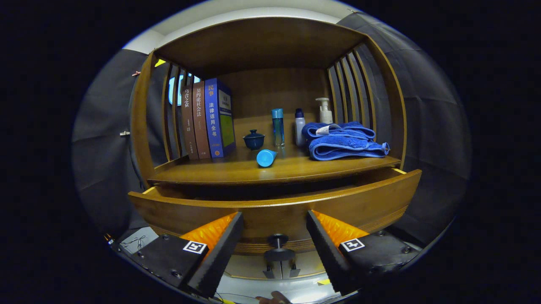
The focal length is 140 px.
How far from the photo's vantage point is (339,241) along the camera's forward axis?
0.242 feet

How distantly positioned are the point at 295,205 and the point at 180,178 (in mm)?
212

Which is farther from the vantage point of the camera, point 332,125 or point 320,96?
point 320,96

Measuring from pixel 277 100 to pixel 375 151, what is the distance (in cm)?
40.3

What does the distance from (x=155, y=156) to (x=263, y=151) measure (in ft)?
3.682

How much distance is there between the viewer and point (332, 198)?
13.4 centimetres

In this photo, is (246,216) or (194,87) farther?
(194,87)

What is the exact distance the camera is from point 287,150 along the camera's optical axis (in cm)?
39.1

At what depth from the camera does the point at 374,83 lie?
59.4 centimetres

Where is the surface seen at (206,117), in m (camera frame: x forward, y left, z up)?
(0.343, 0.191, 0.131)

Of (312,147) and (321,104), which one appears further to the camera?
(321,104)

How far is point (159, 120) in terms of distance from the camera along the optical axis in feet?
2.477

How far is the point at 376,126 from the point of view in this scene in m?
0.681

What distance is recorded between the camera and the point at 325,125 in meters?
0.332

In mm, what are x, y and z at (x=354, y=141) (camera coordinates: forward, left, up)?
(237, -158, 37)

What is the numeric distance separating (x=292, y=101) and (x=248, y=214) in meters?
0.492

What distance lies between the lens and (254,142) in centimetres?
41.5

